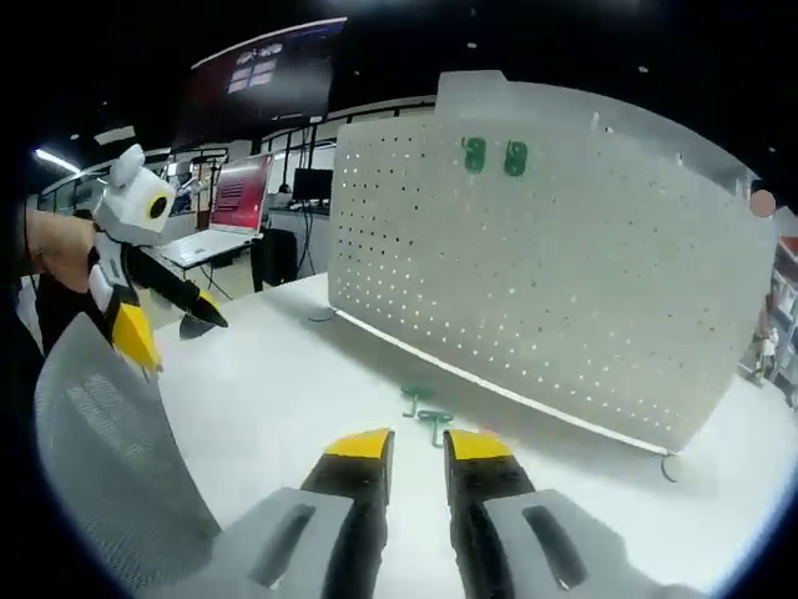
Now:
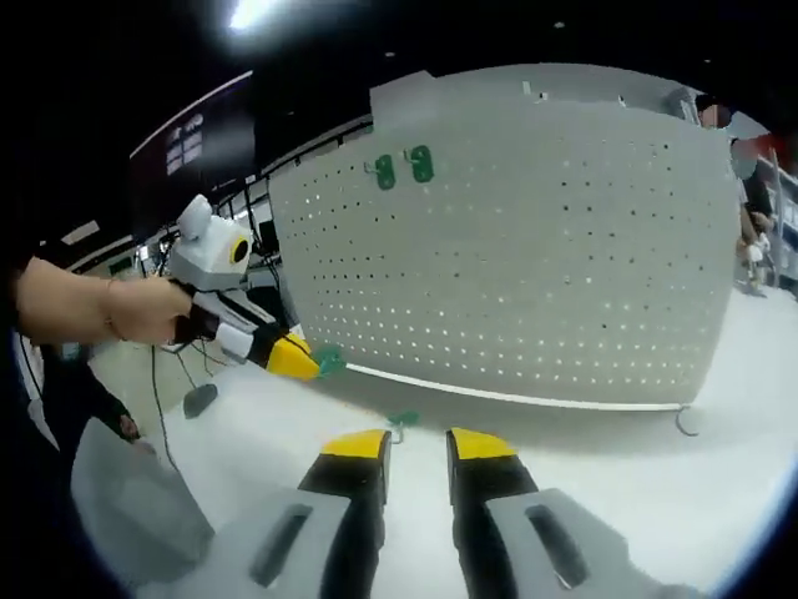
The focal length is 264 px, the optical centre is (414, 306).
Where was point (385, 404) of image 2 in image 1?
[403, 376]
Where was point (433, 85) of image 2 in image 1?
[505, 87]
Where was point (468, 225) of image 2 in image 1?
[538, 229]
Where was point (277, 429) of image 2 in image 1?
[282, 373]
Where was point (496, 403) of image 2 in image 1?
[507, 403]
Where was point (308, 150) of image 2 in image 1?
[362, 113]
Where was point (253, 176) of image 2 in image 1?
[320, 117]
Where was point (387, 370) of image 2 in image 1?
[407, 342]
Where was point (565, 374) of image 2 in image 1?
[577, 393]
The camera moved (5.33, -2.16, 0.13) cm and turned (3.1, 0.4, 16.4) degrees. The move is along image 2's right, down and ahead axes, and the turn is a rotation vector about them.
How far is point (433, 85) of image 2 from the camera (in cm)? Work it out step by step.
Same point in image 1: (505, 87)
Lens distortion: too large to triangulate
Depth by eye ≈ 214.2 cm
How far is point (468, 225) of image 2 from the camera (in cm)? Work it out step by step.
Same point in image 1: (538, 229)
Lens distortion: too large to triangulate
Depth by eye ≈ 28.1 cm
